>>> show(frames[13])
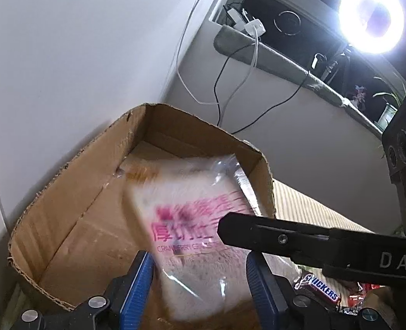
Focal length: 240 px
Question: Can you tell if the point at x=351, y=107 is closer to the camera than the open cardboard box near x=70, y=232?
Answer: no

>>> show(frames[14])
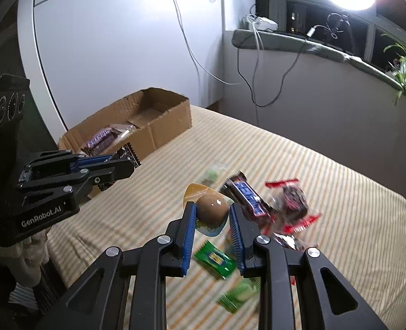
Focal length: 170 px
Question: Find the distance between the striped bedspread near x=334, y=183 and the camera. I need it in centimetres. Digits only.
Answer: 21.9

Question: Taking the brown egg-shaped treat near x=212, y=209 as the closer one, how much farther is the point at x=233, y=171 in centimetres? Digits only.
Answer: 14.1

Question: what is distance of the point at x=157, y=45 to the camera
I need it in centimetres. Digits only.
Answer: 37.4

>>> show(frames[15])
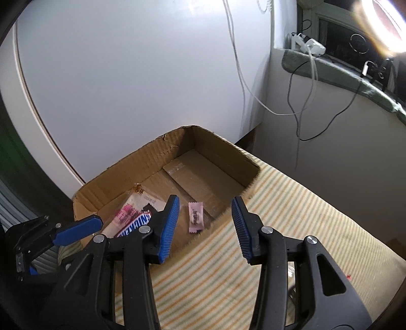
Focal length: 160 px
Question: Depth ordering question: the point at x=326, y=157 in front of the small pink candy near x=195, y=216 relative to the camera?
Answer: no

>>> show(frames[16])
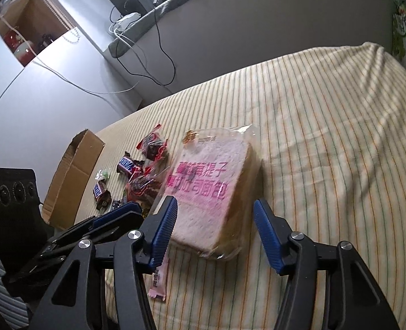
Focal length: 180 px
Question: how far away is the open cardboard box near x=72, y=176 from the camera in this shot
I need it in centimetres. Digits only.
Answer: 32.2

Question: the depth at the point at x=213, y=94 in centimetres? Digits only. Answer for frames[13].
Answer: 66.1

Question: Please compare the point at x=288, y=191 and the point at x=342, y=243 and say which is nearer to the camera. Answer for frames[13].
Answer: point at x=342, y=243

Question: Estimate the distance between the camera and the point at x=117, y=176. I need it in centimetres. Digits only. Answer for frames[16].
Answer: 29.5

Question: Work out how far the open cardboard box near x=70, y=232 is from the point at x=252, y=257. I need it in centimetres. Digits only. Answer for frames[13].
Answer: 14.8

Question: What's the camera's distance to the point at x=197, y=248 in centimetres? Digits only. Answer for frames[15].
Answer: 19.2

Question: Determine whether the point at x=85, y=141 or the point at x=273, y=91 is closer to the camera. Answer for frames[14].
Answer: point at x=85, y=141

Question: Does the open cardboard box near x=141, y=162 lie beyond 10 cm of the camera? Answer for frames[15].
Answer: yes

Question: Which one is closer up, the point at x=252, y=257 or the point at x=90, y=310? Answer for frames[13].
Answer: point at x=90, y=310

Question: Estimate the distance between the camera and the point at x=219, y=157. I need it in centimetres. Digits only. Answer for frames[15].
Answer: 28.1

